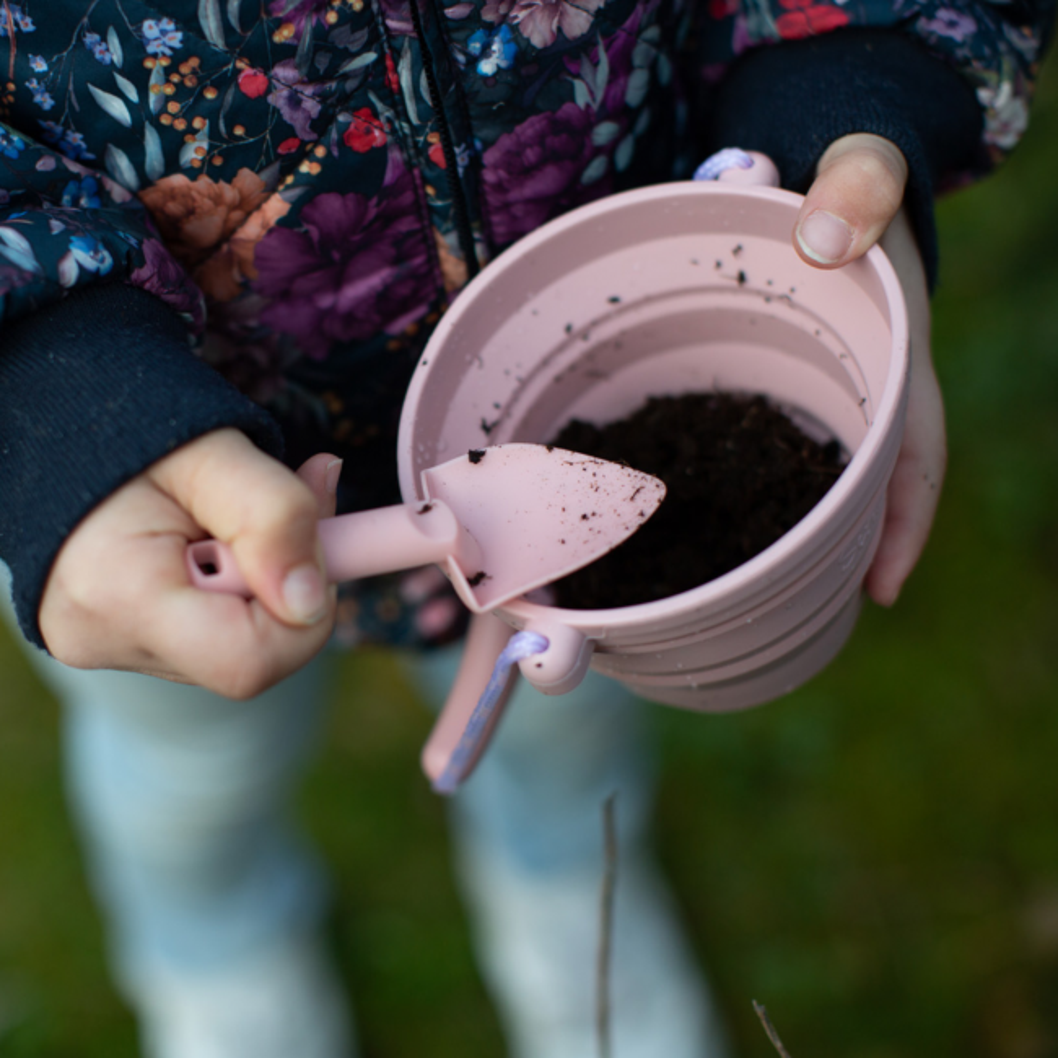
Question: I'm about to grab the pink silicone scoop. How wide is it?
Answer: 3.9 cm.

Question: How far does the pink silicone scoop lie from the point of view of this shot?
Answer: 40.0 cm.

